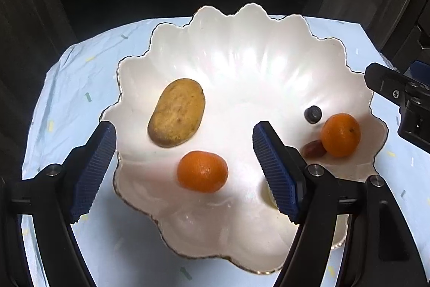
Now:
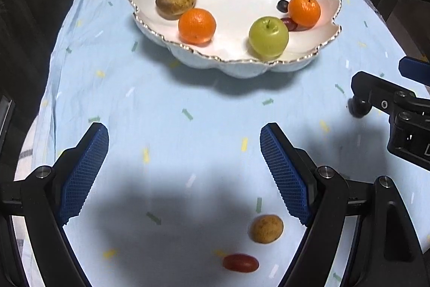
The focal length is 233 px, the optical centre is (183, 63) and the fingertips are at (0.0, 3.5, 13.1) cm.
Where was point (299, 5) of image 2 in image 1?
[336, 132]
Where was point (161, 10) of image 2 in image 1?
[155, 142]
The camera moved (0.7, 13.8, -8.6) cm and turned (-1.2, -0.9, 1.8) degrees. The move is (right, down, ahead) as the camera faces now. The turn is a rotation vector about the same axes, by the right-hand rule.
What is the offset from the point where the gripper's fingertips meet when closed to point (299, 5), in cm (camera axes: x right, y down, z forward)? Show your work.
Match in image 1: (336, 132)
Lens distortion: too large to triangulate
Depth by eye ≈ 26.7 cm
Right of the camera ≈ 14.9 cm
Down from the camera ≈ -7.5 cm
From the fingertips = (right, down, depth) − fingertips = (14.9, -7.5, 26.7) − (0.0, 3.5, 13.1) = (14.9, -11.0, 13.6) cm
Between the fingers? no
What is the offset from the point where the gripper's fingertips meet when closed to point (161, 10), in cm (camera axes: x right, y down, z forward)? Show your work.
Match in image 1: (155, 142)
Lens distortion: small
Without the rotation = (155, 142) rotated by (1.2, 0.9, -1.8) degrees = (161, 137)
Parallax in y = 137 − 10 = 127 px
Pixels from centre = 137 − 63 = 74 px
Depth = (focal length × move down − pixels from centre × move ahead) ÷ parallax = (233 × 13.8 − 74 × (-8.6)) ÷ 127 = (3215.4 − (-636.4)) ÷ 127 = 3851.8 ÷ 127 = 30.3 cm
Right of the camera ≈ -3.0 cm
Down from the camera ≈ -7.1 cm
From the fingertips = (right, down, depth) − fingertips = (-3.0, -7.1, 30.3) − (0.0, 3.5, 13.1) = (-3.0, -10.6, 17.2) cm
Between the fingers? no
